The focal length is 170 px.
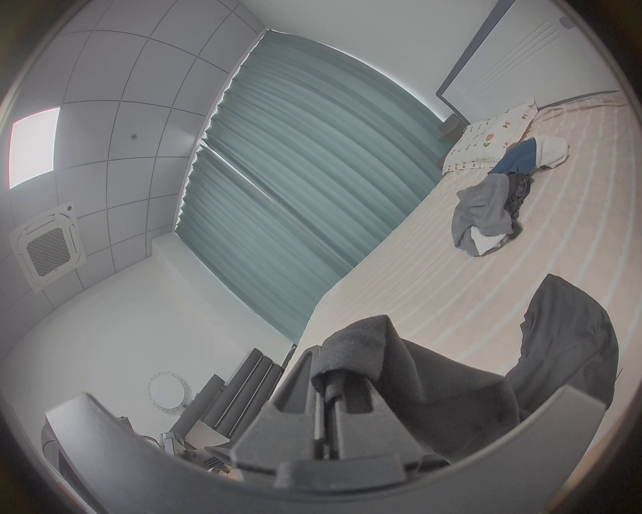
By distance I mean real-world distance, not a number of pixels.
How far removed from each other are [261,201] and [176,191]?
153.3cm

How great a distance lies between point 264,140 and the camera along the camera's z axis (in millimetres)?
1579

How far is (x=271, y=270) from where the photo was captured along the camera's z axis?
220.4cm

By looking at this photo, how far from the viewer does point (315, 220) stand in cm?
178.6

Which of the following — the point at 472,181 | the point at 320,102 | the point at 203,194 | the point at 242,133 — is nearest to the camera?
the point at 472,181

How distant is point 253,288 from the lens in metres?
2.422

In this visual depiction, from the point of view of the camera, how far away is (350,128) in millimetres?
1352

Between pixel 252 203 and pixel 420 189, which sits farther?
pixel 252 203

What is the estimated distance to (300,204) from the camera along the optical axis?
1762mm

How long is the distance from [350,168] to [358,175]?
96 millimetres

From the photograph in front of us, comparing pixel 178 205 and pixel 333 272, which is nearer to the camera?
pixel 333 272

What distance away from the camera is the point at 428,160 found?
1.282 m

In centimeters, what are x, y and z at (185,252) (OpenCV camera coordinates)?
(-225.8, -8.6, 243.0)

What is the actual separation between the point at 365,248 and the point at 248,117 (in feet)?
6.389

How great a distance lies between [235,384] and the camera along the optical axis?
66.73 inches

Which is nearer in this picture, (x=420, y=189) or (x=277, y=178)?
(x=420, y=189)

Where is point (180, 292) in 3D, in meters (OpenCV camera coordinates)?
(-2.108, 0.537, 2.141)

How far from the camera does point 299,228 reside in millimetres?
1863

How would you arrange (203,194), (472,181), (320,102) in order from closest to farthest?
(472,181)
(320,102)
(203,194)

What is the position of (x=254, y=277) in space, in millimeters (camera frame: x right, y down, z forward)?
(-919, 279, 2331)

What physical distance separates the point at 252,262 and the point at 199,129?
6.339 ft

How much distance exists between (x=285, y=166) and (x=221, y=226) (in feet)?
4.074

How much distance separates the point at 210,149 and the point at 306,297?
90.89 inches
